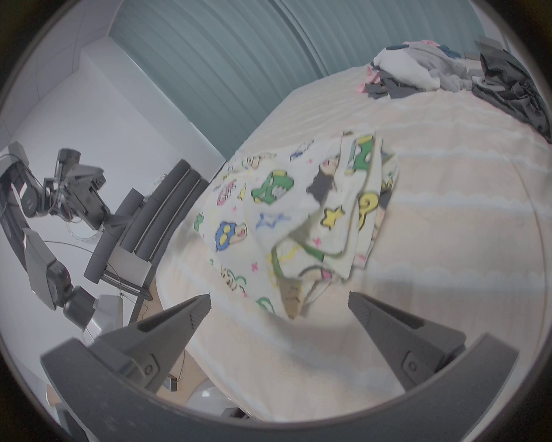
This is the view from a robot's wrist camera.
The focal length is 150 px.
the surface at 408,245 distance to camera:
9.3 centimetres
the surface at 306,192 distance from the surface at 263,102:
167.3 centimetres
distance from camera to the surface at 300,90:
81.9 centimetres
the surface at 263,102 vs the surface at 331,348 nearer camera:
the surface at 331,348
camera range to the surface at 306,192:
12.0 centimetres
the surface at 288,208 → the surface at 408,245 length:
10.3 centimetres
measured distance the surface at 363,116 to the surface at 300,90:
91.9 centimetres
